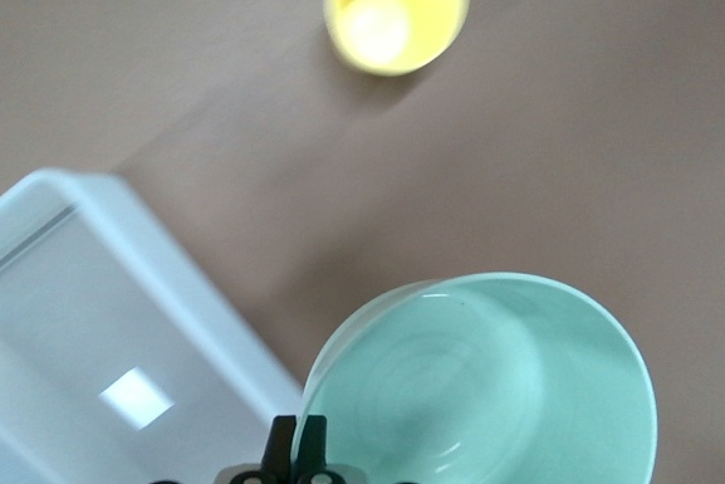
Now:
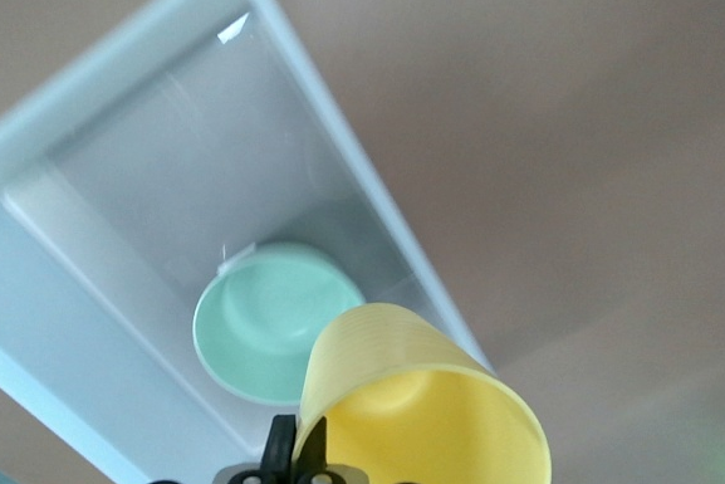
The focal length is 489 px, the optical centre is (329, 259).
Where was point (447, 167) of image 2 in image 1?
[297, 284]
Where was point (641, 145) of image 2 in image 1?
[457, 251]
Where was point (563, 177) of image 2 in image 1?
[398, 283]
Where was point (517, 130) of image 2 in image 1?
[349, 249]
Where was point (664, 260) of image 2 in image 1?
hidden
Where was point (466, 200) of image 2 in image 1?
[319, 310]
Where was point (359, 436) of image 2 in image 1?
out of view
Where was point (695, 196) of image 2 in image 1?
hidden
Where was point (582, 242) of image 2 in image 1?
hidden
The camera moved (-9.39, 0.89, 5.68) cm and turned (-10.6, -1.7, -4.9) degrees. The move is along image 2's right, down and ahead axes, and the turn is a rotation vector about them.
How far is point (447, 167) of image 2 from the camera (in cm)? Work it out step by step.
Match in image 1: (297, 284)
Lens distortion: small
Corrected for the turn = (297, 284) rotated by (10.6, 1.7, 4.9) degrees = (313, 191)
Shift in x = 313 - 447 = -134 px
Pixels from centre = 313 - 329 = -16 px
Depth = (focal length * move right - pixels from centre * move ahead) / shift = (489 * (-9.39) - (-16) * 5.68) / (-134) = (-4591.71 - (-90.88)) / (-134) = -4500.83 / (-134) = 33.6 cm
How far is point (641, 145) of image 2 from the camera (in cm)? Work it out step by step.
Match in image 1: (457, 251)
Lens distortion: small
Corrected for the turn = (457, 251) rotated by (10.6, 1.7, 4.9) degrees = (479, 171)
Shift in x = 479 - 641 = -162 px
Pixels from centre = 479 - 329 = 150 px
Depth = (focal length * move right - pixels from centre * move ahead) / shift = (489 * (-9.39) - 150 * 5.68) / (-162) = (-4591.71 - 852) / (-162) = -5443.71 / (-162) = 33.6 cm
